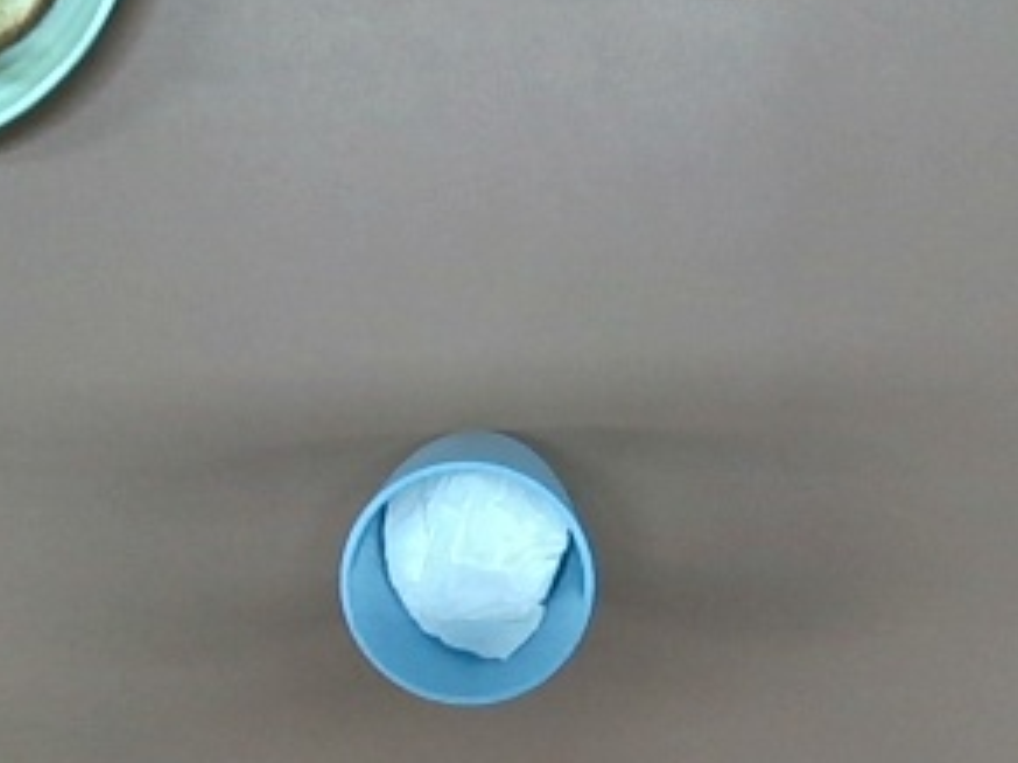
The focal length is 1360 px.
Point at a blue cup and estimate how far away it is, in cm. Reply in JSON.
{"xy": [414, 659], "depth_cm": 44.6}
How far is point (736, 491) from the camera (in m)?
0.526
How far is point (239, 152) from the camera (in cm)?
50.0
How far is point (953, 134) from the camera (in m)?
0.501
